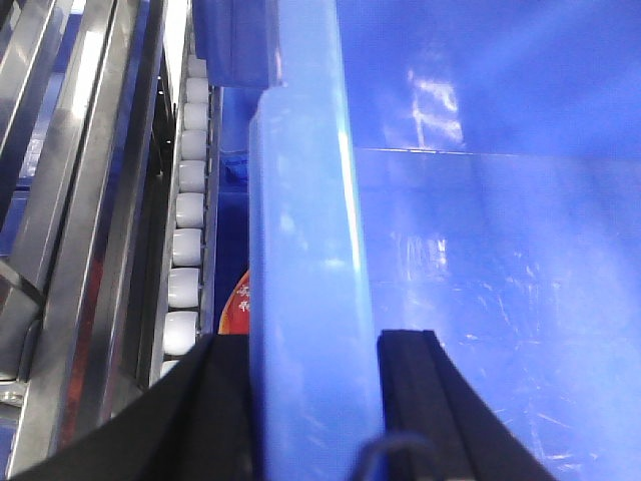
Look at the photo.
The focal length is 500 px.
Prompt: How far back from the lens is the white rollers near (188, 210)?
Response: 409 millimetres

Prompt: Not the length, the width: how wide is the white rollers near (188, 210)?
Response: 22 millimetres

